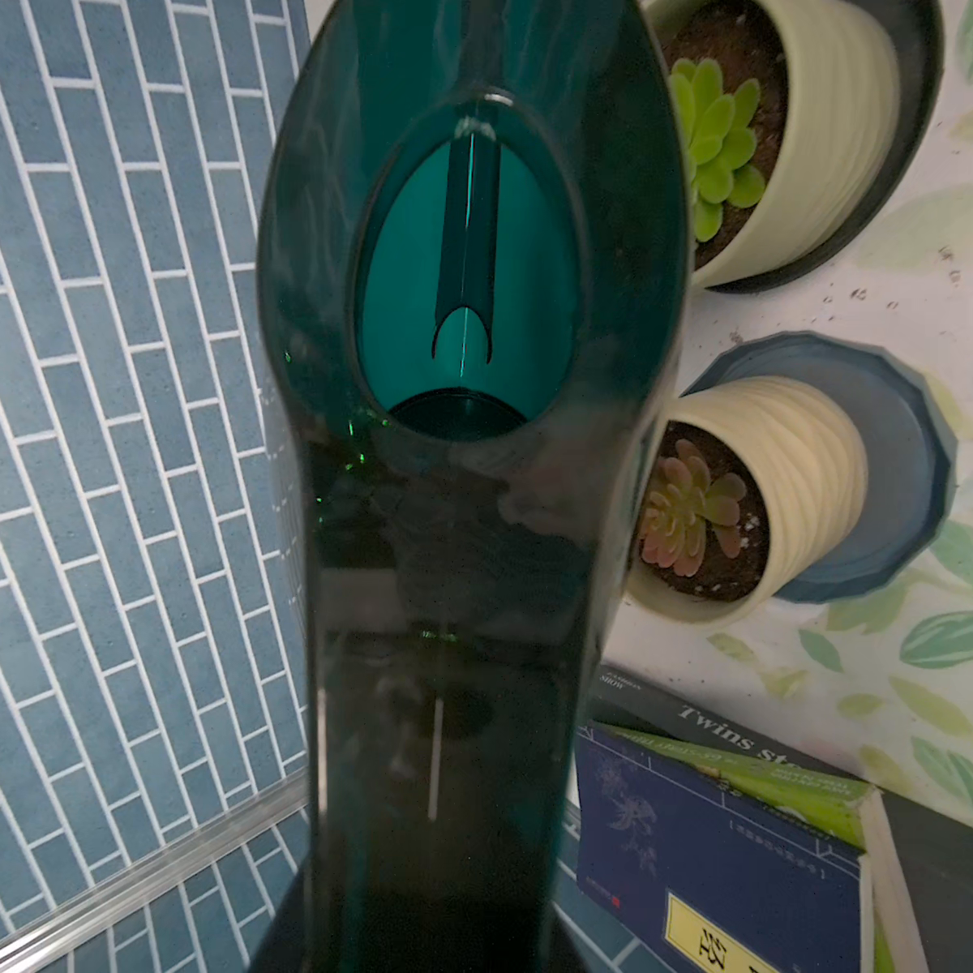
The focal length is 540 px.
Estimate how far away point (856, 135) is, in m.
0.209
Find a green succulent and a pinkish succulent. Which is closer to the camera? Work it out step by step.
Green succulent: at (715, 116), depth ≈ 20.7 cm
Pinkish succulent: at (687, 504), depth ≈ 27.0 cm
Depths: 20.7 < 27.0
Answer: green succulent
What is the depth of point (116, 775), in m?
0.605
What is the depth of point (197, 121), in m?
0.550
